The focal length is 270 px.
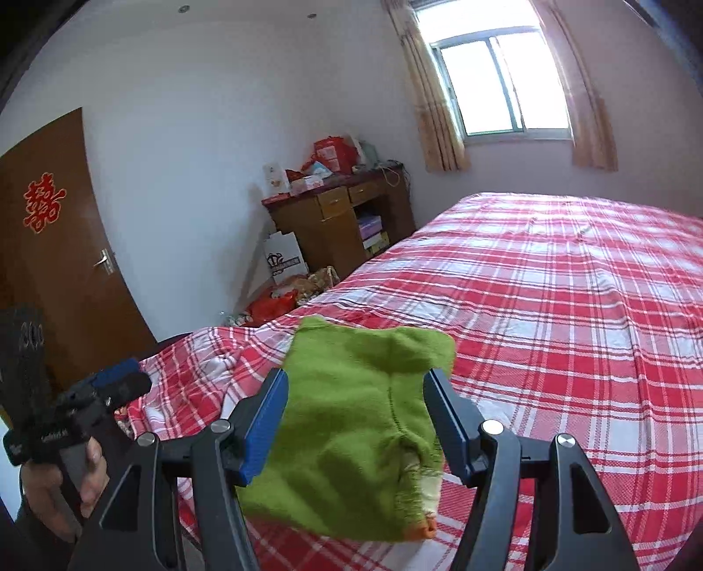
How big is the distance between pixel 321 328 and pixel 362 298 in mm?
141

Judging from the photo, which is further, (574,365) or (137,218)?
(137,218)

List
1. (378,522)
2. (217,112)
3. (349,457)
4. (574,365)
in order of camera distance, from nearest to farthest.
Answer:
(378,522), (349,457), (574,365), (217,112)

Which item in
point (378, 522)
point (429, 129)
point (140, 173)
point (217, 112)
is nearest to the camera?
point (378, 522)

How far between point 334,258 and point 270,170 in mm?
842

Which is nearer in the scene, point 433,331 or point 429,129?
point 433,331

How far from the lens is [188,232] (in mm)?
1562

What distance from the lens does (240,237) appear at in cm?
186.0

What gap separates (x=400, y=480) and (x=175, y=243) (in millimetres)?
1898

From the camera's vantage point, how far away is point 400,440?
0.665 feet

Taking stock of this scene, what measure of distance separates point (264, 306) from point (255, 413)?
5.927ft

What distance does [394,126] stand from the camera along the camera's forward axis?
2.094m

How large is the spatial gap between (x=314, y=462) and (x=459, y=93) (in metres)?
2.576

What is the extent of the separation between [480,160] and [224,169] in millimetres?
2017

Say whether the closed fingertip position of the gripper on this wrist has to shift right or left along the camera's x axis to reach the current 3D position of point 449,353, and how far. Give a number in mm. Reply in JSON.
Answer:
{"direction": "right", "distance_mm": 102}

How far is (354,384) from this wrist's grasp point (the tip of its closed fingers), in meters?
0.154

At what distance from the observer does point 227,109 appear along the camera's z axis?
151.9 cm

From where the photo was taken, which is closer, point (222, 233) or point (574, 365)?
point (574, 365)

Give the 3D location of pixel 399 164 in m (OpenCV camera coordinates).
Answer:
(0.423, -1.262, 2.209)

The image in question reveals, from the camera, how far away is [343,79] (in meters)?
2.046

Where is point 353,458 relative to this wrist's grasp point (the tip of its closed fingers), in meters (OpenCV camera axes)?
(-0.001, 0.094, 0.069)

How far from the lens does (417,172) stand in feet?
7.304

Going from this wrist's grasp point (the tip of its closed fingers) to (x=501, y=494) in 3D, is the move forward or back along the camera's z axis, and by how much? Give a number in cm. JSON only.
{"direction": "back", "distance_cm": 8.3}

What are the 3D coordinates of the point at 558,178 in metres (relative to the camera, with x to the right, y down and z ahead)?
(1.580, -0.955, 1.454)

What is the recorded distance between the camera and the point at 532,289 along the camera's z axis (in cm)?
39.3

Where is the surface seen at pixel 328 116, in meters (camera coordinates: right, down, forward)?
(-0.240, -1.855, 2.214)

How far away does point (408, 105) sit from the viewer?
1.895m
